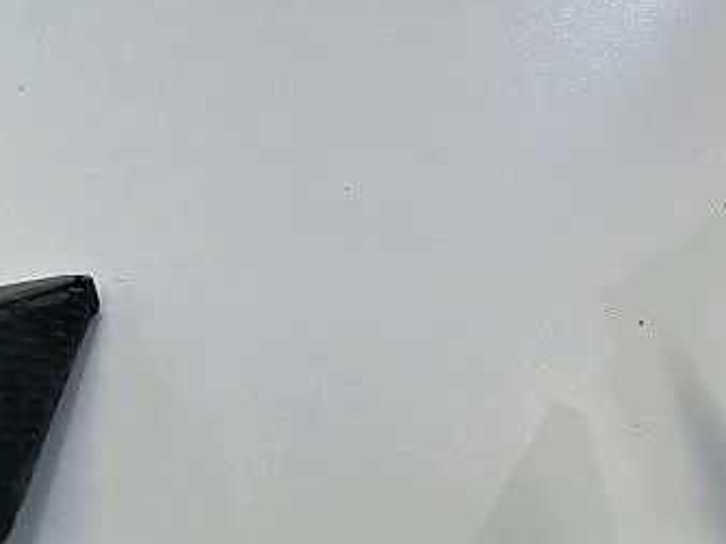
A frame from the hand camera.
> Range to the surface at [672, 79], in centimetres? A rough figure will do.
15 cm
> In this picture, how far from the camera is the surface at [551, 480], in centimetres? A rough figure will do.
10 cm
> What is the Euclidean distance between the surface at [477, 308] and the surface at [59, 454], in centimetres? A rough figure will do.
7 cm
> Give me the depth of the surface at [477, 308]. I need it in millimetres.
114 mm
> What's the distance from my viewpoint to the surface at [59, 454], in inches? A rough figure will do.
4 in
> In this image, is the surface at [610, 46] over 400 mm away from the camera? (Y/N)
N
